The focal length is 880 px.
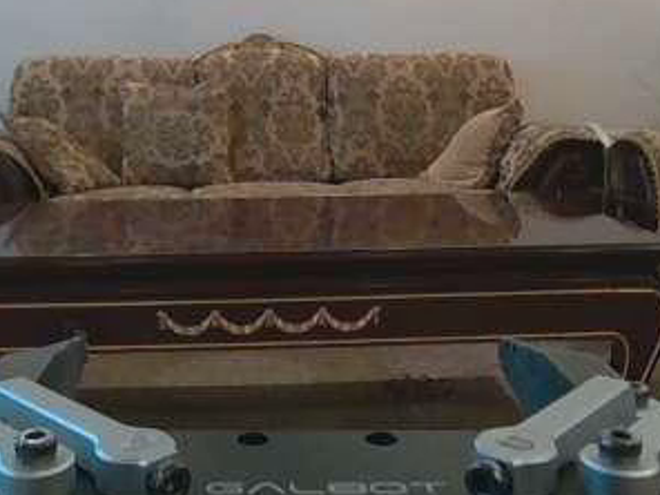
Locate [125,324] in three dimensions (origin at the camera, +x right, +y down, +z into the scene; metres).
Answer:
(-0.417, 0.156, 1.777)

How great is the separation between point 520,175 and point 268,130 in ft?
3.371

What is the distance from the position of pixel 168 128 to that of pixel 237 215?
1161 millimetres

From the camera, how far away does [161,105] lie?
129.72 inches

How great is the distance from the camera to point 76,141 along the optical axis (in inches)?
132.34

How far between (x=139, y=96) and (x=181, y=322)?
5.694 feet

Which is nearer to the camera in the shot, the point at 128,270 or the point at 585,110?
the point at 128,270

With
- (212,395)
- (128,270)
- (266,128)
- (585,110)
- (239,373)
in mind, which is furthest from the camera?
(585,110)

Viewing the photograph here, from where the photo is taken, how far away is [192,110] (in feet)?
10.905

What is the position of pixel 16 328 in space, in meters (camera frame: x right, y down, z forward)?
(-0.638, 0.166, 1.752)

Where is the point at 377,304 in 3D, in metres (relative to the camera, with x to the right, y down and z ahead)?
(0.094, 0.113, 1.831)

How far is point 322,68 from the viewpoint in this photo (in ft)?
11.626

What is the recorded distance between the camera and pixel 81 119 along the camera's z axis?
11.071 feet

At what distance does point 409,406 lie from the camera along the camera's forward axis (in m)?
2.350

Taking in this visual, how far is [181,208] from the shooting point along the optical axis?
2340 mm

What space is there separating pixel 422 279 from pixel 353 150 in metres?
1.745

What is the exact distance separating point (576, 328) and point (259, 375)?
3.302 ft

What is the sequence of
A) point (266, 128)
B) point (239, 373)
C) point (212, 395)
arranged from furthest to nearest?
point (266, 128), point (239, 373), point (212, 395)

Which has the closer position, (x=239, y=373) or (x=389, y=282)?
(x=389, y=282)

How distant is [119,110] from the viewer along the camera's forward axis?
132.22 inches

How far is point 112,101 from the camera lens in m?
3.368

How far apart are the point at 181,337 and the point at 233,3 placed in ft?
7.412
